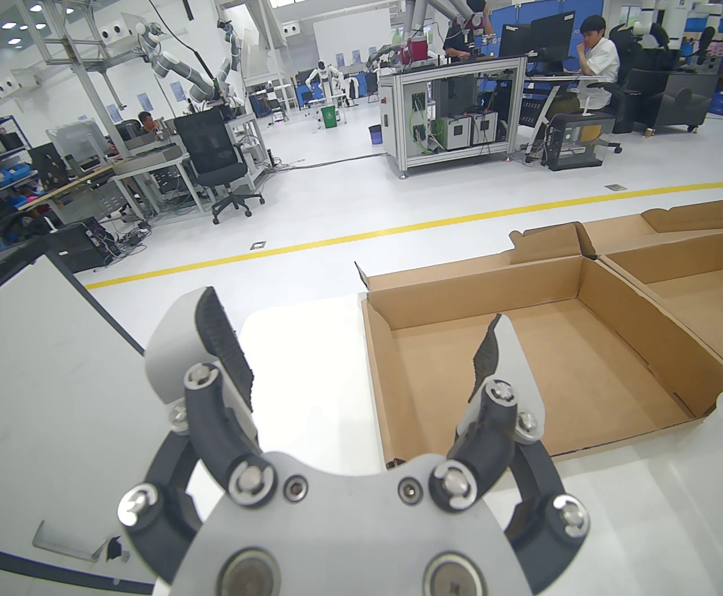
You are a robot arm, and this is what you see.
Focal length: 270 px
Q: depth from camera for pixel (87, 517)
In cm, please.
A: It's 32.5 cm away.
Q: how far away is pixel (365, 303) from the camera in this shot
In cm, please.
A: Depth: 37.3 cm.
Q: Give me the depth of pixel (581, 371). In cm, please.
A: Its depth is about 30.2 cm.
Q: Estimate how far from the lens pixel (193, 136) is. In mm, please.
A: Pixel (193, 136) sits about 2655 mm away.
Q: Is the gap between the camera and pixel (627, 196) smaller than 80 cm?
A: no
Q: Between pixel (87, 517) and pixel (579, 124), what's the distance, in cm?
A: Estimated: 357.4 cm.
